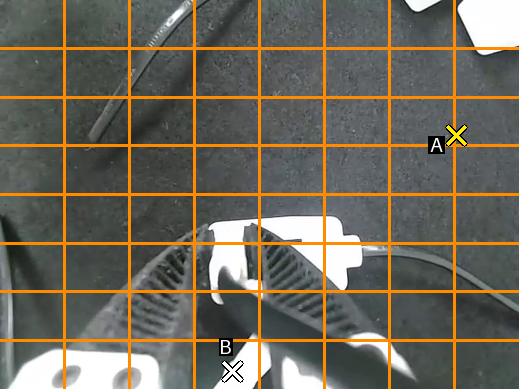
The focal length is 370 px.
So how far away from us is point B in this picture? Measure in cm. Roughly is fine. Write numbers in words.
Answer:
fourteen centimetres
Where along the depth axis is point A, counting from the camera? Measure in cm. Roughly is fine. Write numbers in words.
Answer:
seventeen centimetres
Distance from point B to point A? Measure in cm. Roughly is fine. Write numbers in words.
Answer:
fourteen centimetres
